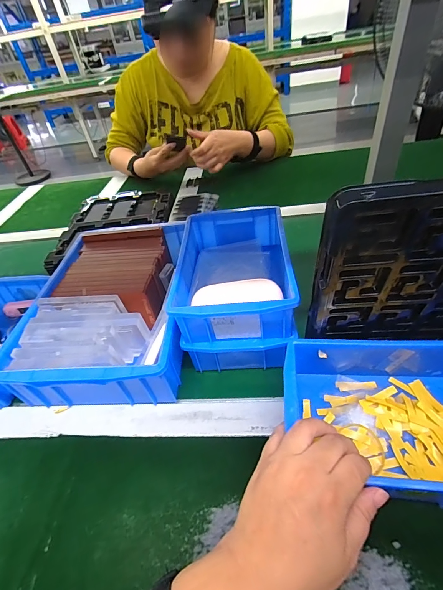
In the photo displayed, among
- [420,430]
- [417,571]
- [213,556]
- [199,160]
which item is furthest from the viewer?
[199,160]

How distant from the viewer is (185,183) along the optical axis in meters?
0.82

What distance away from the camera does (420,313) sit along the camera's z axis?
285 millimetres

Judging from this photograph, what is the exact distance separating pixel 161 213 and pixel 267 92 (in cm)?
45.7

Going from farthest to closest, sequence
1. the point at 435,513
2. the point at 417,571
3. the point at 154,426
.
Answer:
the point at 154,426
the point at 435,513
the point at 417,571

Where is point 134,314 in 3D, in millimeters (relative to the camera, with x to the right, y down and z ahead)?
(-104, 24, 364)

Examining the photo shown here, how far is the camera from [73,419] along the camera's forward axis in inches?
14.19

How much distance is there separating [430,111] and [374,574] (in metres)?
1.11

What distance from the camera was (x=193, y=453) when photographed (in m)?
0.32

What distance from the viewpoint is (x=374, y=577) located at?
0.23 meters

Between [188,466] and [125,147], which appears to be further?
[125,147]

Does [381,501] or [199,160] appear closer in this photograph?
[381,501]

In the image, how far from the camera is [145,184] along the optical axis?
0.85 metres

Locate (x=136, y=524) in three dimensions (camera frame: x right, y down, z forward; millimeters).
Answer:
(-77, 209, 278)

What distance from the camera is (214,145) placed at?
0.70 m

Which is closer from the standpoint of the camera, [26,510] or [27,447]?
[26,510]

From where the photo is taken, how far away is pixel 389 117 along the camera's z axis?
0.49m

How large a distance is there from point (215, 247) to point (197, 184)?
1.365 feet

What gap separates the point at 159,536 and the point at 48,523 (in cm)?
11.0

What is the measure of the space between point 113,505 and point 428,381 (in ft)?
1.12

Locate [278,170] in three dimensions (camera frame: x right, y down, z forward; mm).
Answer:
(136, -297, 728)

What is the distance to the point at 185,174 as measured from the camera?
33.88 inches

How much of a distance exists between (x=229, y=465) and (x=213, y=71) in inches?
35.43
